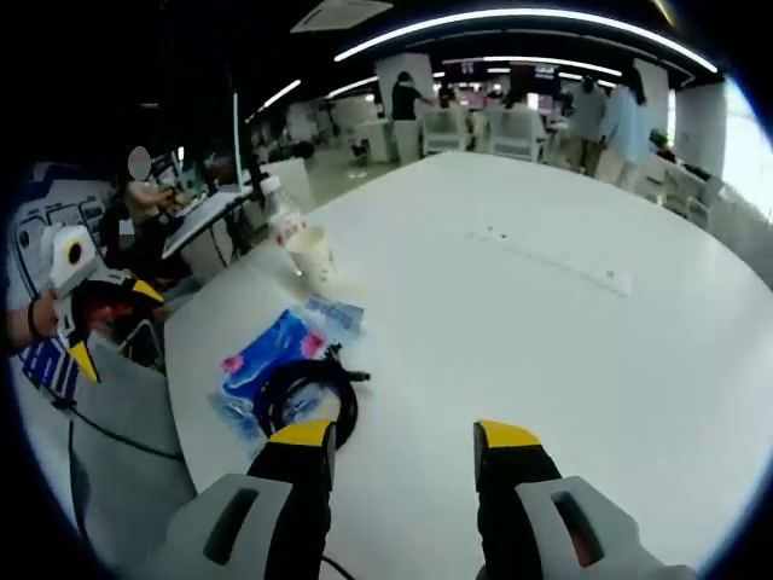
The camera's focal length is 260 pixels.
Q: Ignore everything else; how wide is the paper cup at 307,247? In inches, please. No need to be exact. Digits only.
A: 2
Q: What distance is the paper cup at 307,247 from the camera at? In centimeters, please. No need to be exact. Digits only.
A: 34
